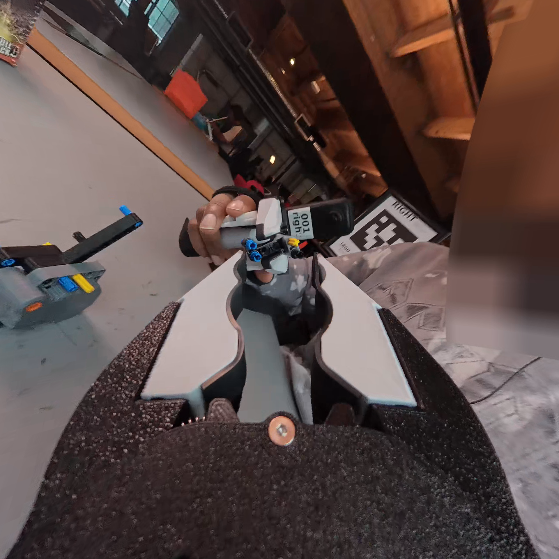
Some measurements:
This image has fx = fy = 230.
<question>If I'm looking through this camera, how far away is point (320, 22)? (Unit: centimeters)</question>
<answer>around 315.6 cm</answer>
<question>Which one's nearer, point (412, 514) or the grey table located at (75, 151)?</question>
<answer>point (412, 514)</answer>
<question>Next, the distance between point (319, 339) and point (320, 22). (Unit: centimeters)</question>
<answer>around 467.2 cm</answer>
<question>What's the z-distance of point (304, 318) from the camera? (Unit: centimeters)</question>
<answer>around 50.0 cm</answer>
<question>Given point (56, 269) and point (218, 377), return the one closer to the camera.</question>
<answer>point (218, 377)</answer>
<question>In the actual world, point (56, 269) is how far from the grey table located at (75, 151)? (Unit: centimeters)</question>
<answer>around 28.3 cm</answer>
